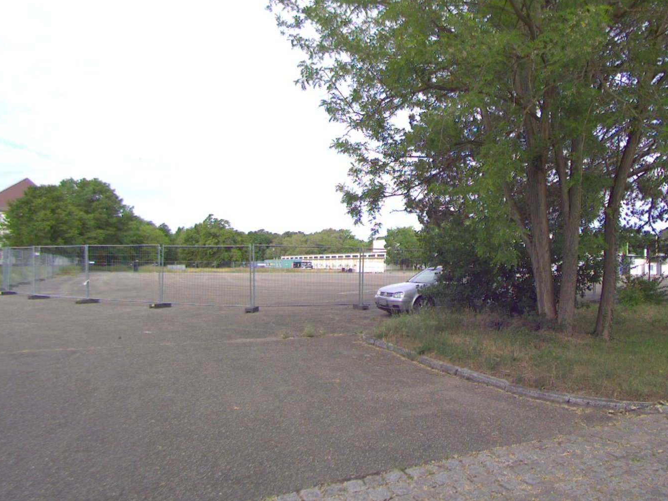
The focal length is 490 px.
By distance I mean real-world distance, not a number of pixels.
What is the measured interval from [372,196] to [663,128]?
25.1 feet

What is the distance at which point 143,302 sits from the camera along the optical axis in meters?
16.9

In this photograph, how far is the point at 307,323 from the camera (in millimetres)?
11263

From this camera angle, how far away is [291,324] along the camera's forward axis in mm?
11908

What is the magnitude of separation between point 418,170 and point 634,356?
5.93m

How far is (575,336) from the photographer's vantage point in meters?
8.27

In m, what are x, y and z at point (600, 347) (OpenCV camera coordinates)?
(4.29, 1.50, 7.48)

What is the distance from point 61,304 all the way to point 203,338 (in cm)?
898

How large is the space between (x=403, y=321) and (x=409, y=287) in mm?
3904

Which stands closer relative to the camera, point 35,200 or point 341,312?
point 341,312

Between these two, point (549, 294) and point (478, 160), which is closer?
point (478, 160)

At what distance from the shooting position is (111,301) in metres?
17.4

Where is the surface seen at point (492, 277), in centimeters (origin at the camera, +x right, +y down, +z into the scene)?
(338, 54, 1016)

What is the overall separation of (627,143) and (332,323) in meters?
7.42

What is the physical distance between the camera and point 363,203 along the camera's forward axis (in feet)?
39.6

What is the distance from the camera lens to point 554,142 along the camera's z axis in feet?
25.1

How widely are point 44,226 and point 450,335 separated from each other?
236 feet

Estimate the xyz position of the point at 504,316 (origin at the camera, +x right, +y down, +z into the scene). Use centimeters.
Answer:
(351, 130, 980)

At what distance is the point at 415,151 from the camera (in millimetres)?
11432

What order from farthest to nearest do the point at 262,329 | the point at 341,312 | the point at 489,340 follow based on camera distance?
the point at 341,312 > the point at 262,329 > the point at 489,340

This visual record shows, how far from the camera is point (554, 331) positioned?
845cm

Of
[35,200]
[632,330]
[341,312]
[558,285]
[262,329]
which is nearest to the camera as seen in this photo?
[558,285]

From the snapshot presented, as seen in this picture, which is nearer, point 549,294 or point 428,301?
point 549,294
